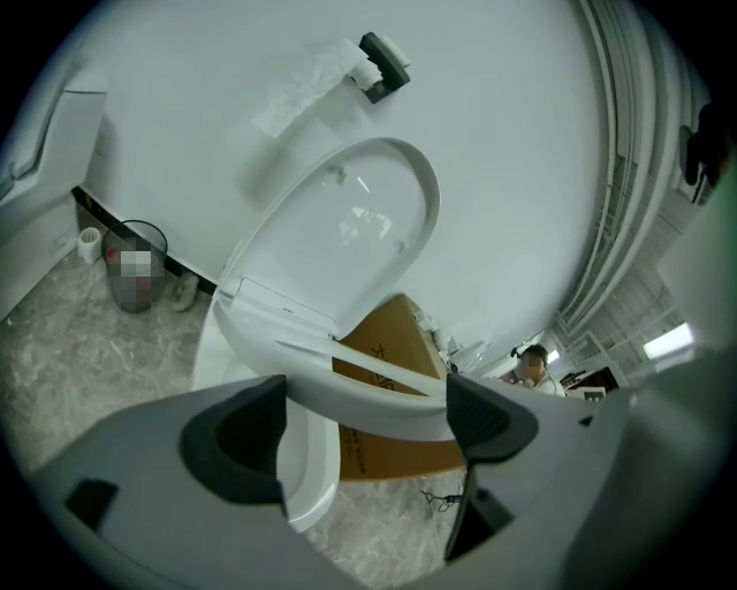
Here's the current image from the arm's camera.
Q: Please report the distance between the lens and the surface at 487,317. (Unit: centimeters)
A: 142.8 centimetres or so.
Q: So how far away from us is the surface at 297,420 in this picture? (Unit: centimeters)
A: It's roughly 41.8 centimetres from the lens.
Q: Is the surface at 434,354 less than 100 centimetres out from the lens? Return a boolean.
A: true
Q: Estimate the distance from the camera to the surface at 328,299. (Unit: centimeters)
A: The camera is 50.6 centimetres from the surface at 328,299.
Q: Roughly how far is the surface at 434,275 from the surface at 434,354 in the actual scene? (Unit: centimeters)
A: That's roughly 40.4 centimetres.
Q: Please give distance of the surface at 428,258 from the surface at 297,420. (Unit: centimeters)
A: Estimated: 82.5 centimetres.
